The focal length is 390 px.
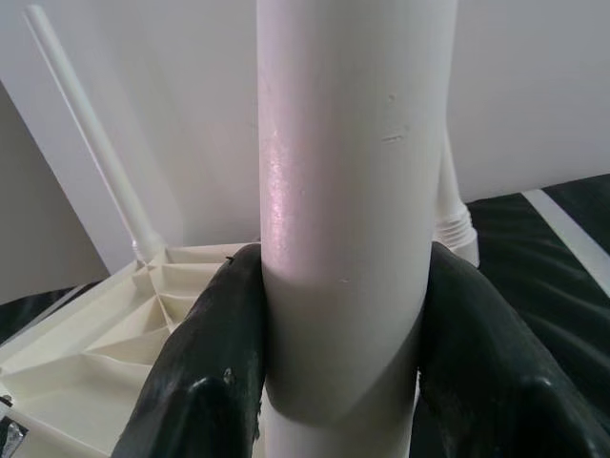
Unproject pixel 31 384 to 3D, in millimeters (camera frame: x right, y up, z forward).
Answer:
(-275, -161, 387)

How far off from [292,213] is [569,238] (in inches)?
17.53

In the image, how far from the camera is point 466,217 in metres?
0.395

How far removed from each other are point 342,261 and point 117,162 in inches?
25.02

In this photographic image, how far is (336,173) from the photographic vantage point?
0.205ft

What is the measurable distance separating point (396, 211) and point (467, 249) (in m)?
0.355

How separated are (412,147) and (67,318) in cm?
56.1

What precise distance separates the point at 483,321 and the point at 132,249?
2.354ft

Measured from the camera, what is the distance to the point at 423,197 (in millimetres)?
67

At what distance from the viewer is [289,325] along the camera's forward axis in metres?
0.071

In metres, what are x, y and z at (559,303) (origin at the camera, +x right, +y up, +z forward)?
(0.209, -0.066, 0.315)

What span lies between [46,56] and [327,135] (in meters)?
0.657

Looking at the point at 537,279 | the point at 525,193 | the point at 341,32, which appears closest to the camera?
the point at 341,32

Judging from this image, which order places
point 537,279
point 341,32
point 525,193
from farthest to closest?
point 525,193 > point 537,279 > point 341,32

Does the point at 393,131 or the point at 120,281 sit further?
the point at 120,281

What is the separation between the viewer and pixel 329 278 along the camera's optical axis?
6.5 cm

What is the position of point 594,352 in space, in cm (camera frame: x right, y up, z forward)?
(19.7, -8.8, 26.2)

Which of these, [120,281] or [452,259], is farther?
[120,281]

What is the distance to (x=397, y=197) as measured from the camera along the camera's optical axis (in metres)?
0.064

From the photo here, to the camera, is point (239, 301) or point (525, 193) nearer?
point (239, 301)

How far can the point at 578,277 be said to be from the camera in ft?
1.128

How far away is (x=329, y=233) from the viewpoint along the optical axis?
0.064 meters

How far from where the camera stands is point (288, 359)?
7.3cm
